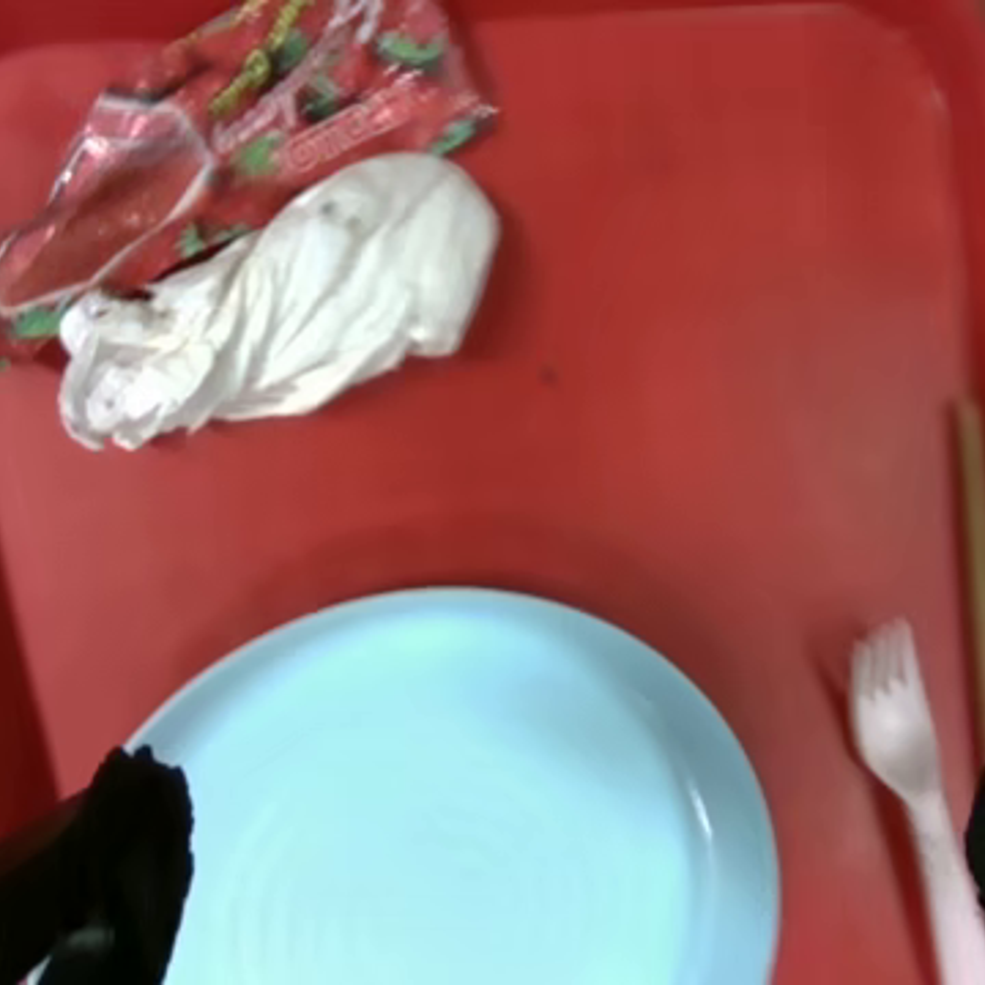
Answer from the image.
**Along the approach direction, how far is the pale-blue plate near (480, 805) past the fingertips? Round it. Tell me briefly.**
Roughly 4 inches.

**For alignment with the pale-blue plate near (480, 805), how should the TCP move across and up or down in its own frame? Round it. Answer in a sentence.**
Aligning the claw with the pale-blue plate near (480, 805) in gripper coordinates takes 1 inch to the left and 4 inches down.

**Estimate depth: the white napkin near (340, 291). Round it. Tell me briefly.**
About 8 inches.

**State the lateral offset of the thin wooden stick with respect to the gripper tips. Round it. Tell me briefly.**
Best guess: 5 inches to the right.

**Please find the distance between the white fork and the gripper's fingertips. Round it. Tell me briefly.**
Around 8 inches, I'd say.

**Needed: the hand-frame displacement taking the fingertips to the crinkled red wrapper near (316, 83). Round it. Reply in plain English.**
2 inches to the left, 3 inches up and 6 inches forward in the gripper frame.

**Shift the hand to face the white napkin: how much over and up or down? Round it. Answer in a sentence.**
Move 2 inches to the left and 1 inch up.

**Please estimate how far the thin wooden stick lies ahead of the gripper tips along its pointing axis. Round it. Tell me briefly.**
Roughly 7 inches.

